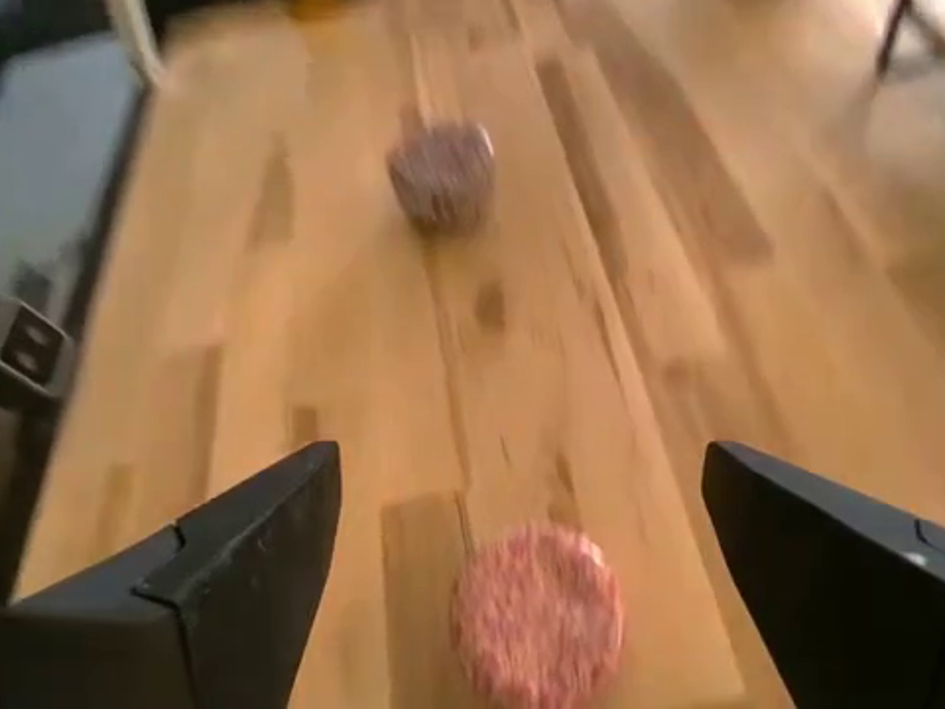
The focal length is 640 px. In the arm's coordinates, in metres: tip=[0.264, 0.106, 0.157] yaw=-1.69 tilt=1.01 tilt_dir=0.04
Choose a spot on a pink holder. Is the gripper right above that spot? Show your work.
Pink holder: at (536, 615)
Where the gripper would land: (599, 638)
Error right in the picture ≈ -0.021 m
Error up in the picture ≈ 0.009 m
Picture right, in the arm's axes = (cos(yaw), sin(yaw)) = (cos(-1.69), sin(-1.69)) = (-0.119, -0.993)
Picture up, in the arm's axes = (-sin(yaw), cos(yaw)) = (0.993, -0.119)
Move = error right × picture right + error up × picture up = -0.021 × (-0.119, -0.993) + 0.009 × (0.993, -0.119) = (0.011, 0.020) m
Target = tip + move = (0.264, 0.106) + (0.011, 0.020) = (0.275, 0.126) m
Distance to move = √(0.011² + 0.020²) = 0.023 m
Lined up (within 0.02 m)? 0.023 ≥ 0.02, so no
